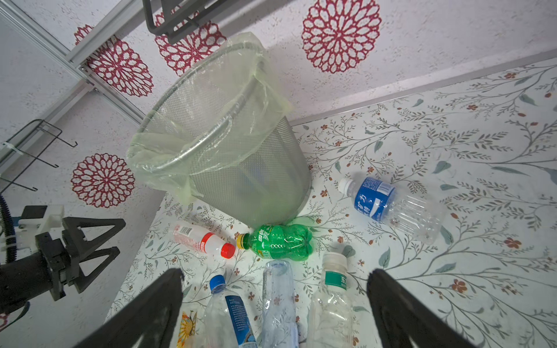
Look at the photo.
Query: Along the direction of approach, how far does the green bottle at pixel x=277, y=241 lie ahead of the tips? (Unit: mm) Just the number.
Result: 214
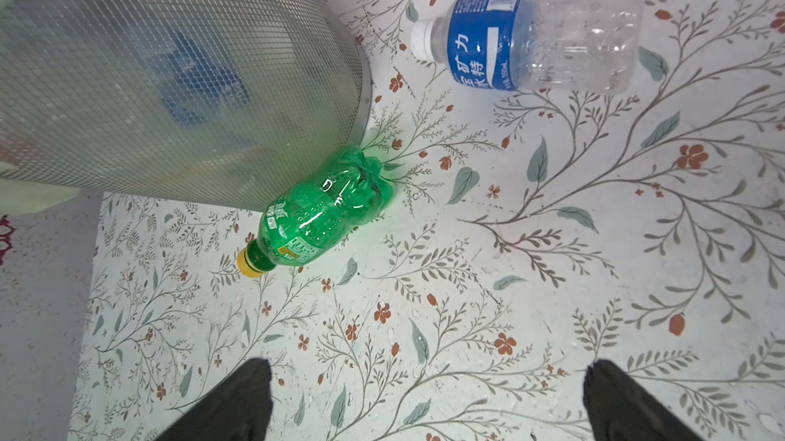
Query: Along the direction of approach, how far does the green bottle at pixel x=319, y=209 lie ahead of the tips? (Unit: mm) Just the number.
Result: 168
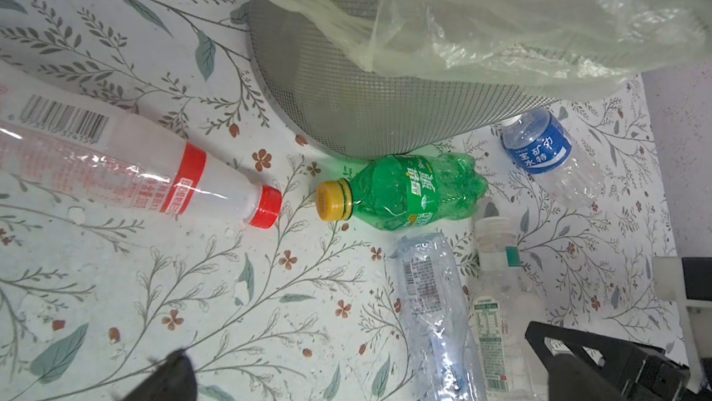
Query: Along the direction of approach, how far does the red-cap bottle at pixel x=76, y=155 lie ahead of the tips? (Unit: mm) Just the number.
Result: 118
